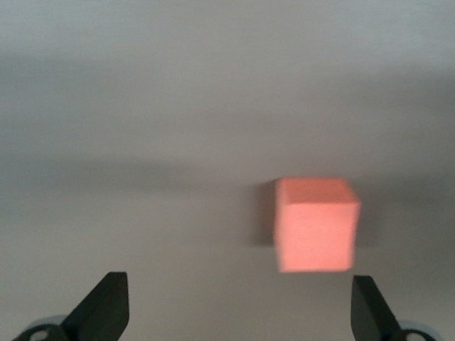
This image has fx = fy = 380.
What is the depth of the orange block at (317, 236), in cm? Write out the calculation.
Actual span ≈ 8.3 cm
Edges: (317, 177), (317, 271)
Span in pixels = 271 - 177 = 94 px
Distance from the camera = focal length · actual span / span in pixels = 380 · 8.3 / 94 = 33.6 cm
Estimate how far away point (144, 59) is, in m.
0.321
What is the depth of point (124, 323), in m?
0.150
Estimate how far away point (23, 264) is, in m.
0.371
